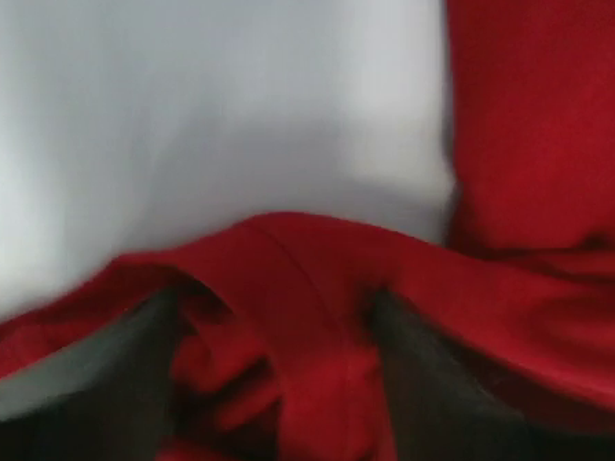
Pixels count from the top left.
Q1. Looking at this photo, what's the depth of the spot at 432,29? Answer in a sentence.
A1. The camera sees the spot at 432,29 at a depth of 14.7 cm.

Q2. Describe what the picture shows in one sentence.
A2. A close-up, slightly blurry view shows folded and bunched red fabric against a whitish surface, with dark blurred gripper fingers at the bottom.

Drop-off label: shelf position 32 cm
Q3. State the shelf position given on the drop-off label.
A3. The shelf position is 32 cm.

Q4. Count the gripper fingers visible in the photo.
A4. There are two gripper fingers visible.

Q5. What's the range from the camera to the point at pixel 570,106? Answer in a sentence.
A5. The camera is separated from the point at pixel 570,106 by 14.8 cm.

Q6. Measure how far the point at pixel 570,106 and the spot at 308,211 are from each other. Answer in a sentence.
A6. The straight-line distance between the point at pixel 570,106 and the spot at 308,211 is 7.6 cm.

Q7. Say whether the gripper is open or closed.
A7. The gripper looks open, with its two fingers apart.

